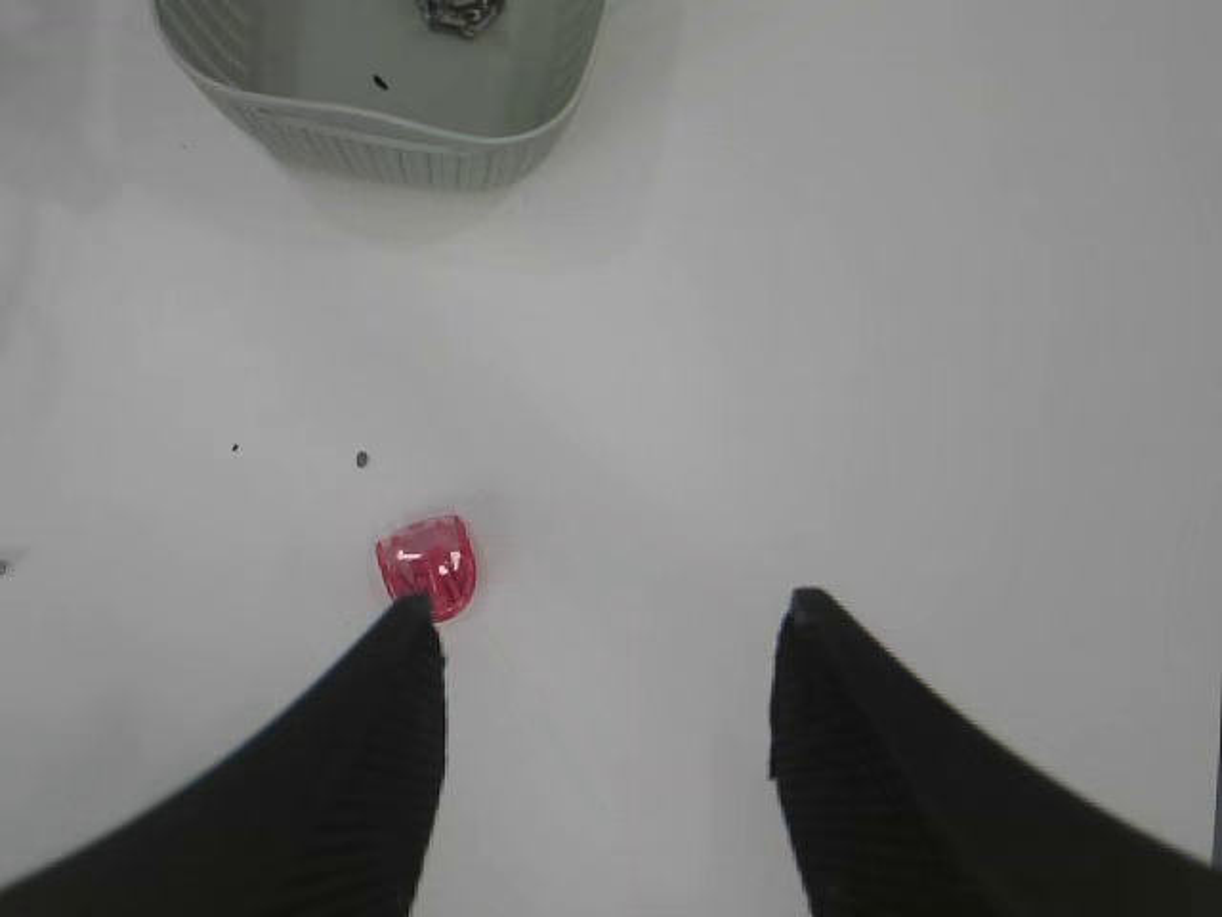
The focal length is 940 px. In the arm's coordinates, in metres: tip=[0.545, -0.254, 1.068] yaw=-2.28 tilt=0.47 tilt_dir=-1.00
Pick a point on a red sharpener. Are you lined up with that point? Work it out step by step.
Red sharpener: pixel (428, 562)
Spot straight below the gripper: (500, 500)
Error right in the picture ≈ -0.030 m
Error up in the picture ≈ -0.023 m
Picture right, in the arm's axes = (cos(yaw), sin(yaw)) = (cos(-2.28), sin(-2.28)) = (-0.651, -0.759)
Picture up, in the arm's axes = (-sin(yaw), cos(yaw)) = (0.759, -0.651)
Move = error right × picture right + error up × picture up = -0.030 × (-0.651, -0.759) + (-0.023) × (0.759, -0.651) = (0.002, 0.038) m
Goal = tip + move = (0.545, -0.254) + (0.002, 0.038) = (0.547, -0.216) m
Distance to move = √(0.002² + 0.038²) = 0.038 m
Lined up (within 0.02 m)? 0.038 ≥ 0.02, so no
